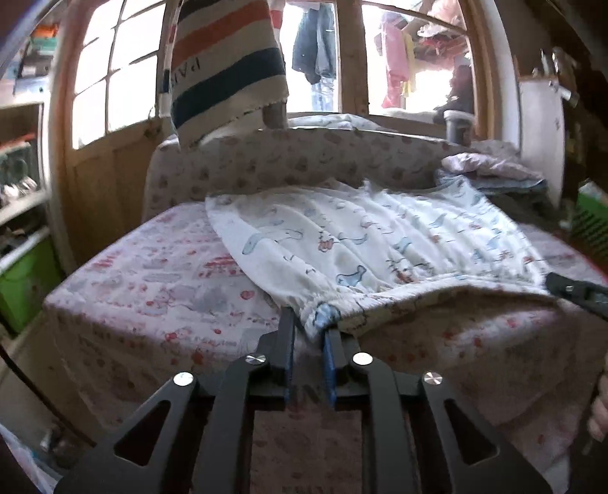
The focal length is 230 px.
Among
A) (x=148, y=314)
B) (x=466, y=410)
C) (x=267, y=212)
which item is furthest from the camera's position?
(x=267, y=212)

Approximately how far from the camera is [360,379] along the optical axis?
7.0 cm

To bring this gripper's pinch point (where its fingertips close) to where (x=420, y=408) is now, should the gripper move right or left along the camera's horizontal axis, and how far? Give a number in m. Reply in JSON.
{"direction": "right", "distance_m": 0.037}

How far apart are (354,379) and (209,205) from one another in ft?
1.249

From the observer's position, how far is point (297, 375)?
0.110 m

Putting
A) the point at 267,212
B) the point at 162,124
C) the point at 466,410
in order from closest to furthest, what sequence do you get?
the point at 466,410, the point at 267,212, the point at 162,124

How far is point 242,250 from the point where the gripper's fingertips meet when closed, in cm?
9.0

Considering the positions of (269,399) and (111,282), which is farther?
(111,282)

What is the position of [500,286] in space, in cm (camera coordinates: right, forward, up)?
(15.6, 13.5, -2.5)

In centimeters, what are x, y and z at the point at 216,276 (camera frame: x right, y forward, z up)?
(-7.3, 18.5, -1.8)

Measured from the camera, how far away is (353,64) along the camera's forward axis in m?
0.537

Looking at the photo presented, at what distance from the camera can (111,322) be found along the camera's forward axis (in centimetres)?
12.4

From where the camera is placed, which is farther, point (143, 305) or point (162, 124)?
point (162, 124)

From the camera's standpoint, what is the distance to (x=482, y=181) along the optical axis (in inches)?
15.60

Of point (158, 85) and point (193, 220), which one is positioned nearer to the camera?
point (193, 220)

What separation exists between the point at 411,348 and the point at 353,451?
0.223 feet

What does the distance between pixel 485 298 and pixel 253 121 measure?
56.0 centimetres

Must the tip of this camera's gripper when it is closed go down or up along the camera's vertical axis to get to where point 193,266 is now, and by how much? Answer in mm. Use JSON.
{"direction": "up", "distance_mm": 23}

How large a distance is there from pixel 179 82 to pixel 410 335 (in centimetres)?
52.8

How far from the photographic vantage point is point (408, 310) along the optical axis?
0.133m

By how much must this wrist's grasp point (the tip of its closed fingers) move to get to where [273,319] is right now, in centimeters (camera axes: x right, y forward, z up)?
(-1.9, 1.4, -0.6)

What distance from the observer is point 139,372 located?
108 millimetres

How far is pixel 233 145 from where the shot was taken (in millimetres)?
507

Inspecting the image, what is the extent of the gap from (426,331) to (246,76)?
43.6 centimetres

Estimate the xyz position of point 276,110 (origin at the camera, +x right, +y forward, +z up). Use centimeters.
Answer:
(-6.7, 50.3, 35.9)

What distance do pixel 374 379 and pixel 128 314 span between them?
16.8 centimetres

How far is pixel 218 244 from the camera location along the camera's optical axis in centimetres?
24.3
